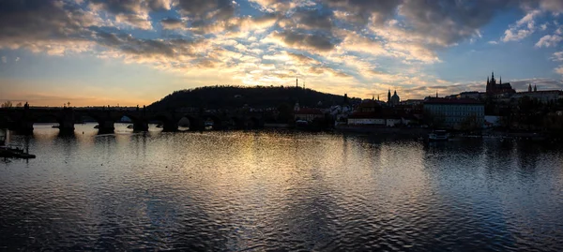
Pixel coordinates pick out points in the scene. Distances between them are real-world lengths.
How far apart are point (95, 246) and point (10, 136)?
70.9 m

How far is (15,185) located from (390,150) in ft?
153

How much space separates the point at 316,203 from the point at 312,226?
15.3 ft

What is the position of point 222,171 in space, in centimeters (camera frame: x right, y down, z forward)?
(-519, 407, 3678)

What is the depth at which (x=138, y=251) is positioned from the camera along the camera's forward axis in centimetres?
1641

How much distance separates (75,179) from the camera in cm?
3131

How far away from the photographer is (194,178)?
32.9 metres

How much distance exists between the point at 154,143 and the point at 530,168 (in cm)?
5106

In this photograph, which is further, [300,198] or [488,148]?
[488,148]

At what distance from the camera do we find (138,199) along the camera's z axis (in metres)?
25.0

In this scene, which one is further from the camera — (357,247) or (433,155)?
(433,155)

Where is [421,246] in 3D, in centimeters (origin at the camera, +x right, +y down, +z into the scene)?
(590, 509, 1748)

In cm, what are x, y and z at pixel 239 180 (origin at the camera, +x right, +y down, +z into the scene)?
(-327, 426, 3253)

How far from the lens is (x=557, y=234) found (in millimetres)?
19594

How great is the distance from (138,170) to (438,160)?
32661 millimetres

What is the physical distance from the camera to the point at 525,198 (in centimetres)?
2738

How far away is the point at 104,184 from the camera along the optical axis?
1165 inches

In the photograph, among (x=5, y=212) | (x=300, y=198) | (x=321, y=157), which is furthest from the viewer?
(x=321, y=157)

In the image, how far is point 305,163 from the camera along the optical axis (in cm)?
4378

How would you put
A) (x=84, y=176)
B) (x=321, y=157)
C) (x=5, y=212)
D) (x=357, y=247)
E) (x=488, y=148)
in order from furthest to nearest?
(x=488, y=148), (x=321, y=157), (x=84, y=176), (x=5, y=212), (x=357, y=247)

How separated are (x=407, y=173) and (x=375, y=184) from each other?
685 cm

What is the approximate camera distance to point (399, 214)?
2248cm

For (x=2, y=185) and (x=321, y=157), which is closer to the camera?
(x=2, y=185)
